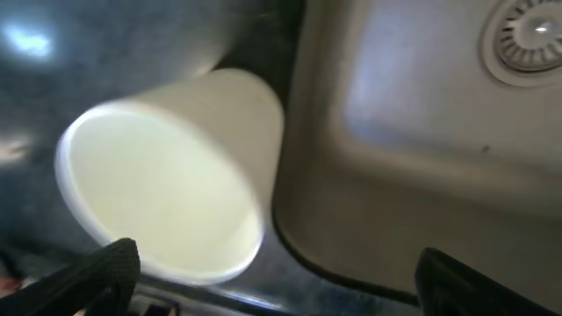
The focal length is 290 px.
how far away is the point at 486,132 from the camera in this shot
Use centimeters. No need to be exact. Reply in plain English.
The point at 486,132 lies at roughly 16 cm from the camera.
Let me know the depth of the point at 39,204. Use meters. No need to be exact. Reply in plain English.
The range from the camera to the point at 39,204 is 0.28 m.
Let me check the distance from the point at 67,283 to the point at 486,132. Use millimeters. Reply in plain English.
The point at 486,132 lies at a distance from the point at 67,283 of about 191 mm.
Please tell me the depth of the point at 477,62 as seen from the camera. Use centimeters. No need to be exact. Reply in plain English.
The point at 477,62 lies at roughly 14 cm from the camera.
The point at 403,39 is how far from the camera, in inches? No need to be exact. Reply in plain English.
Looking through the camera, the point at 403,39 is about 6 in away.
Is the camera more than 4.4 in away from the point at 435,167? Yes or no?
Yes
